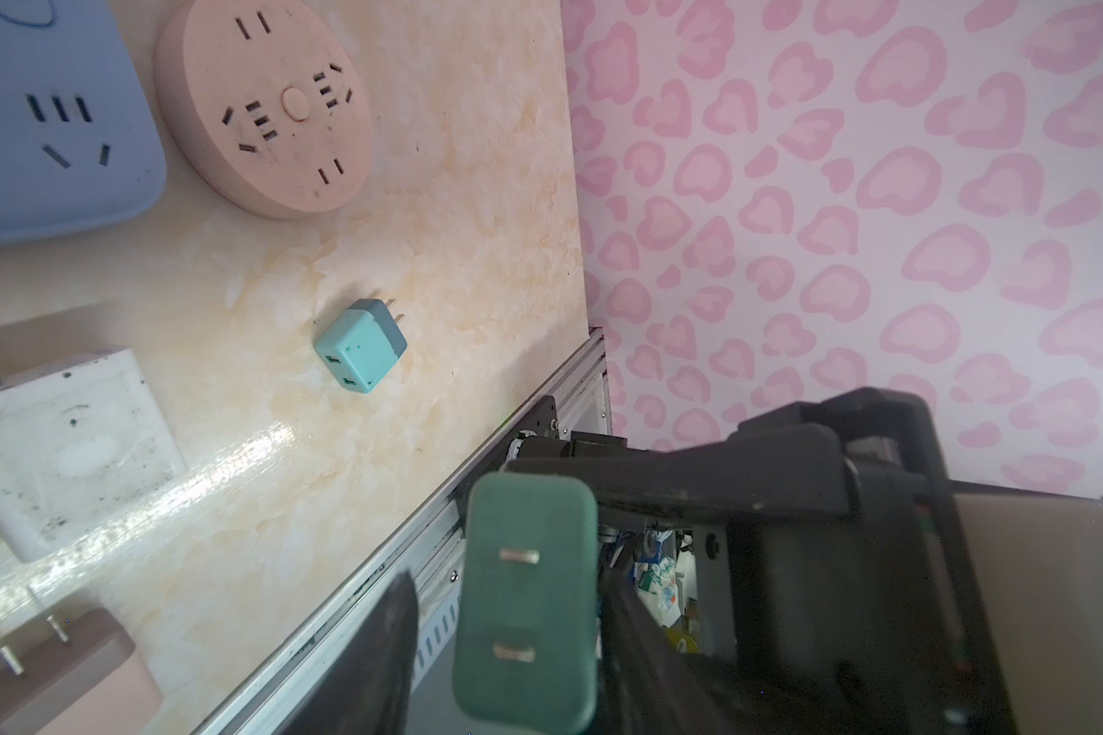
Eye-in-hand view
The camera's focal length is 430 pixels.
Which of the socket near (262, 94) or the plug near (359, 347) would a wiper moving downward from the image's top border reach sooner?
the socket

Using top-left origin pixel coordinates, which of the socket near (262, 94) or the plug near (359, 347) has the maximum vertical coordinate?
the plug

